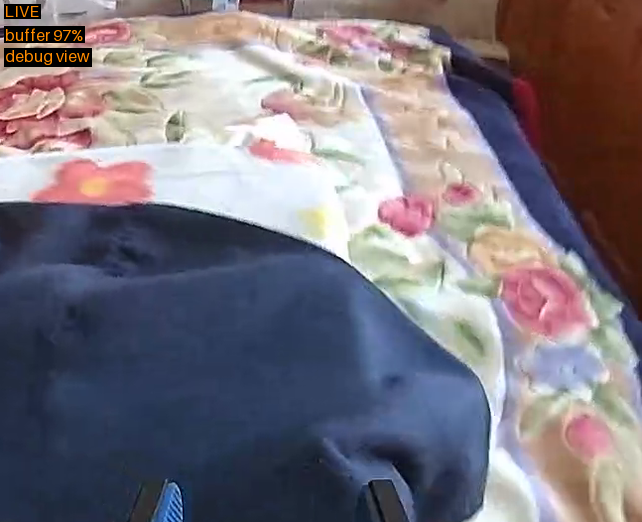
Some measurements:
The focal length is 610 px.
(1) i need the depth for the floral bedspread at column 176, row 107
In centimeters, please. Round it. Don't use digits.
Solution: Eighty-nine centimetres
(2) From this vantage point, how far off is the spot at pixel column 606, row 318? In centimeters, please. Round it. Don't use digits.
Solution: Fifty-six centimetres
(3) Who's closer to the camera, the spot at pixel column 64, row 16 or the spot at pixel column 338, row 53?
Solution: The spot at pixel column 338, row 53
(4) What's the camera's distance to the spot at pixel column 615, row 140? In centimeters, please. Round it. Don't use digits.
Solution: One hundred thirty-one centimetres
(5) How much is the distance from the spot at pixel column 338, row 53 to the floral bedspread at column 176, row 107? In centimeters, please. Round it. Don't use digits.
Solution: Thirty-five centimetres
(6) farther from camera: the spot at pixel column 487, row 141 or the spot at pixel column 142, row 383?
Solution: The spot at pixel column 487, row 141
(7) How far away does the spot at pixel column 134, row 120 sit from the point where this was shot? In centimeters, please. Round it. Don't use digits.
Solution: Eighty-five centimetres
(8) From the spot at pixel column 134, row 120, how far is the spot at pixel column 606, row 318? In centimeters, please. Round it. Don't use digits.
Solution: Sixty-six centimetres
